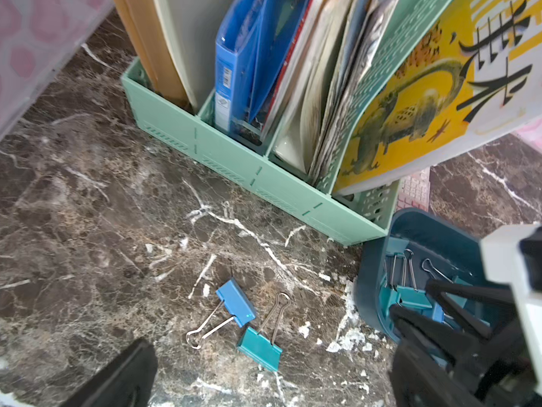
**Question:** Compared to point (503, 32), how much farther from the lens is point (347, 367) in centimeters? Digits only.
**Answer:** 10.7

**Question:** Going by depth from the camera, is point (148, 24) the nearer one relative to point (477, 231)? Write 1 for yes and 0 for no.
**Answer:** 1

